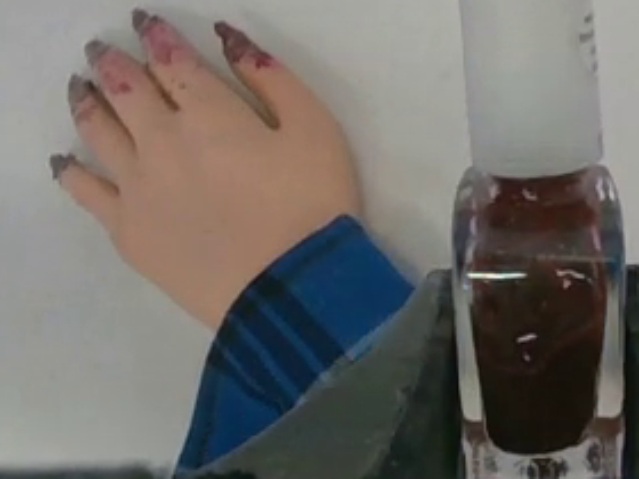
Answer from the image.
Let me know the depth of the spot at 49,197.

Roughly 439 millimetres.

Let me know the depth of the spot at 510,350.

Roughly 111 millimetres.

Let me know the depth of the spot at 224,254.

Roughly 339 millimetres.

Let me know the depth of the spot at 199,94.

Roughly 378 millimetres.

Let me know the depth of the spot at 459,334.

Roughly 115 millimetres.

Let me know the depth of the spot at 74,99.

Roughly 429 millimetres.

